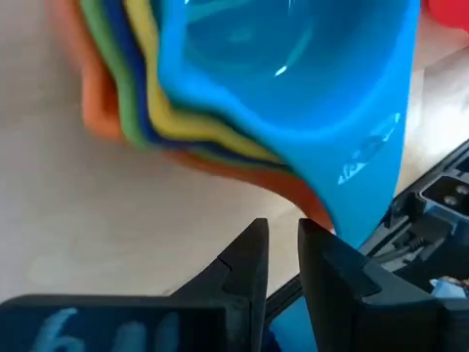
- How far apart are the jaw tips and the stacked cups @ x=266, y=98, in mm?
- 51 mm
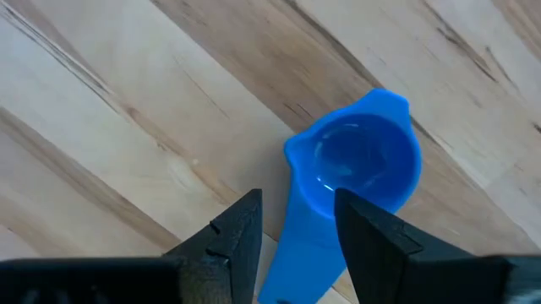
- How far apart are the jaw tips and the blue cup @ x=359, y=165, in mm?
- 40 mm
